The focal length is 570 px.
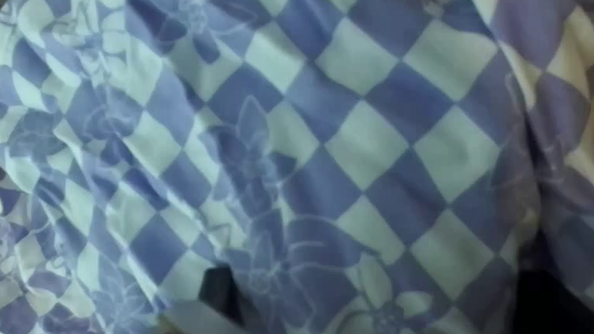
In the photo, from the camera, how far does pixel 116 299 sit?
17.3 centimetres

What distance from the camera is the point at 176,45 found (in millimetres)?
140

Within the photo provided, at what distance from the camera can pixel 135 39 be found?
5.64 inches

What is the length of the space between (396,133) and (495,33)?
0.029 meters

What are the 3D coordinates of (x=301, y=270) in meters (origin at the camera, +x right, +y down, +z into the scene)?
(0.001, 0.024, 0.130)

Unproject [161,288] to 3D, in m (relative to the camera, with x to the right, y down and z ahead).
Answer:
(-0.037, 0.033, 0.154)

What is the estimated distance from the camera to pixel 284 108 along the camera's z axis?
0.134 metres

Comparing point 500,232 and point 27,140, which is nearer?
point 500,232

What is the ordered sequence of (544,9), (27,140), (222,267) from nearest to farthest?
(544,9), (222,267), (27,140)

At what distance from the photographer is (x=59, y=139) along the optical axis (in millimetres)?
175

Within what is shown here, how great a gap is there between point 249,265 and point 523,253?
6.6cm

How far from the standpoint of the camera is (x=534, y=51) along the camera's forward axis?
4.99 inches

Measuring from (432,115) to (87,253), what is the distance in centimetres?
11.5

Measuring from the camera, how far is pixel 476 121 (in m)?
0.125

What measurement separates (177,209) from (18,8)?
0.249 ft

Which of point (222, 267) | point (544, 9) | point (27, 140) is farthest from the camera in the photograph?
point (27, 140)

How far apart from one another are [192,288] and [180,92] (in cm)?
5.2

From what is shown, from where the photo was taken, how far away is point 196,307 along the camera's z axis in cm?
12.1

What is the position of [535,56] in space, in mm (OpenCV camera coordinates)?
(50, -23, 127)

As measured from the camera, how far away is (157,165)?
0.479 feet

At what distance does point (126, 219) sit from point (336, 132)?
6.6 cm

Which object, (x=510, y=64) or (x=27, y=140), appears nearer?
(x=510, y=64)

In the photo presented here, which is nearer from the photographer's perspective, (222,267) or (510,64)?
(510,64)
